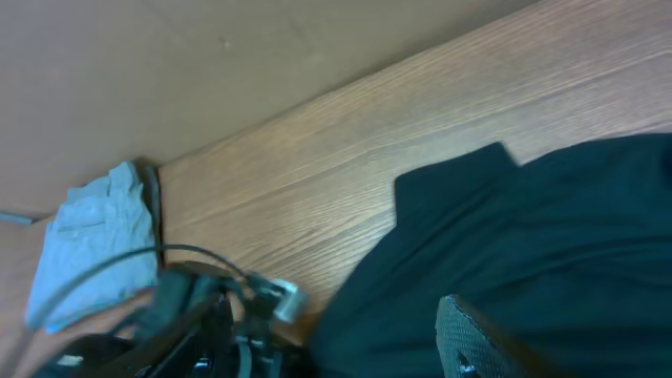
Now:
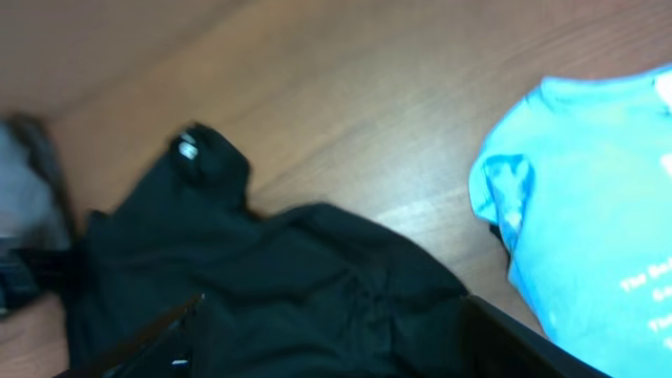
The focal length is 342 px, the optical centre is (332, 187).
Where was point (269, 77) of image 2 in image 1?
[343, 150]
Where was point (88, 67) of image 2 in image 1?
[203, 129]
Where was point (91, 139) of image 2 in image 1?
[191, 183]
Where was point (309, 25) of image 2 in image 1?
[380, 113]
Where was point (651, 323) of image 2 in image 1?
out of view
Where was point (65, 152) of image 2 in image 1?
[168, 192]
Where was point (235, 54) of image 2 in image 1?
[318, 130]
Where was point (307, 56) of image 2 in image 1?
[376, 137]
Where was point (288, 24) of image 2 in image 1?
[363, 111]
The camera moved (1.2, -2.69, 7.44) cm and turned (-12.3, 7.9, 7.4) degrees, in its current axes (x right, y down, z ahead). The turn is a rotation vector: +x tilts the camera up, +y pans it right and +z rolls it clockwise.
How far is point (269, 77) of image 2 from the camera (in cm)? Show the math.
In image 1: (343, 150)
Lens distortion: small
Corrected for the turn = (343, 150) rotated by (12.3, -7.9, -7.4) degrees = (285, 74)
Disparity in x = 285 - 269 = 16 px
Pixels from centre = 285 - 332 = -47 px
Depth = (focal length · move right - pixels from centre · move ahead) / disparity = (342 · 1.2 - (-47) · 7.44) / 16 = (410.4 - (-349.68)) / 16 = 760.08 / 16 = 47.5 cm
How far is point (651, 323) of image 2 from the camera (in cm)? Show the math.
In image 1: out of view, so can't triangulate
Depth by eye ≈ 30.9 cm
